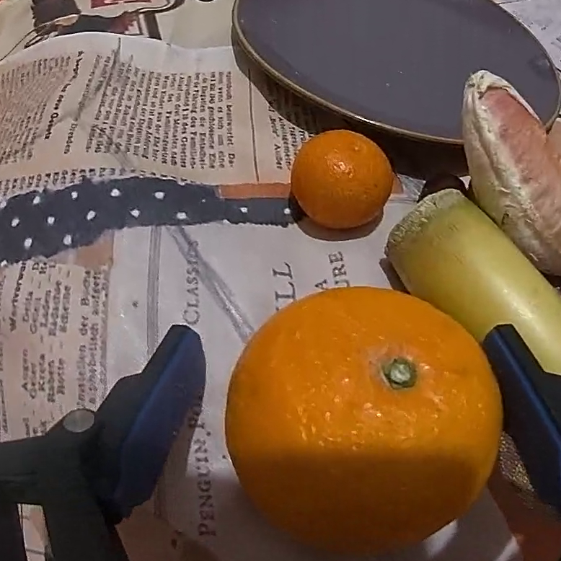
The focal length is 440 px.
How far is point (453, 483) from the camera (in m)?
0.075
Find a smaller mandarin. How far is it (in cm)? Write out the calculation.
Location: (341, 175)
Edge pixels: (295, 157), (385, 202)
Span in the image = √((385 - 295)² + (202 - 157)²) = 101 px
Physical span ≈ 3.6 cm
Distance = focal length × physical span / span in the image = 440 × 3.6 / 101 = 15.7 cm
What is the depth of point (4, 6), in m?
0.214
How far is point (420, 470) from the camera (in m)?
0.074
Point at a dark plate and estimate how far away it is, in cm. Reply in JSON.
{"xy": [381, 41], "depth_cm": 25.0}
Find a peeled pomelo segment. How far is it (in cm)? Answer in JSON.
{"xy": [521, 175], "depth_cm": 13.9}
